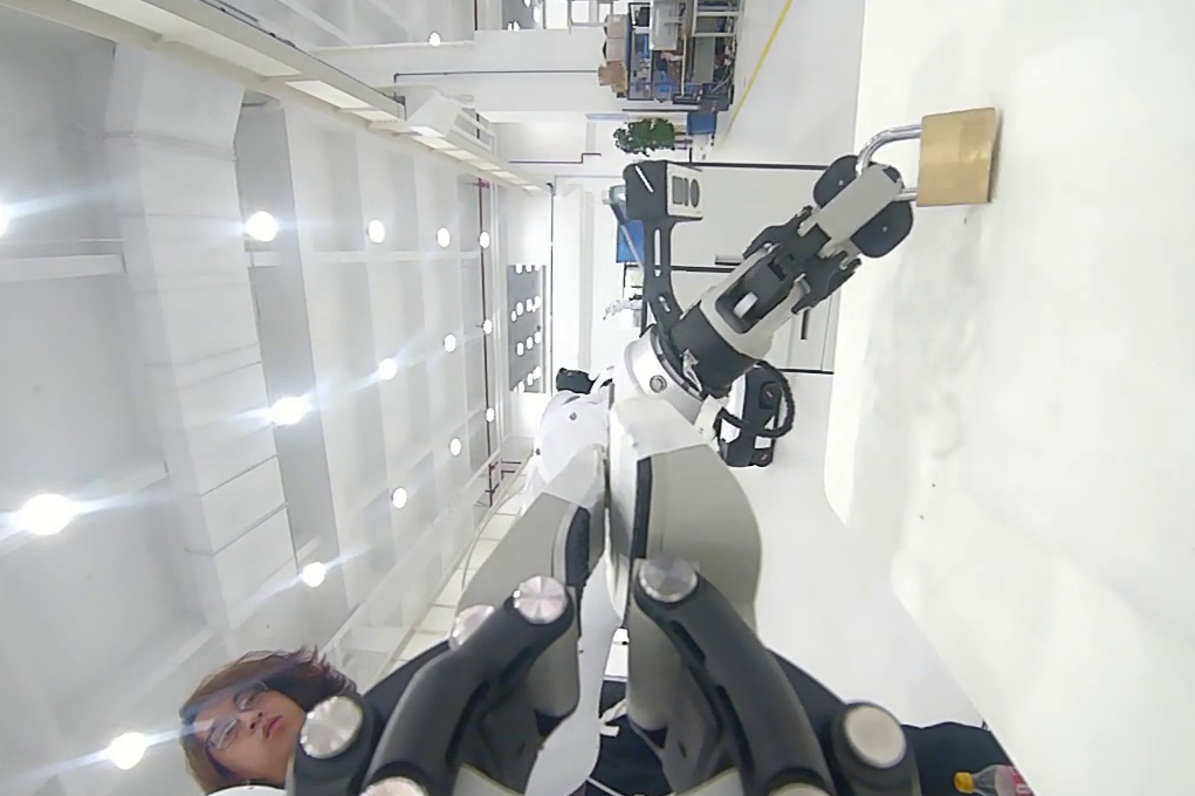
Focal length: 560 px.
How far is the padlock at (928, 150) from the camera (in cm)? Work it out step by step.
True span ≈ 4.3 cm
Endpoints: (926, 116), (932, 205)
Apparent span = √((932 - 926)² + (205 - 116)²) = 89 px
Distance from the camera = focal length · true span / apparent span = 560 · 4.3 / 89 = 27.1 cm
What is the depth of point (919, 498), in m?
0.344
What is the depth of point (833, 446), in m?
0.511
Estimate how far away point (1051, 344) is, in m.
0.224
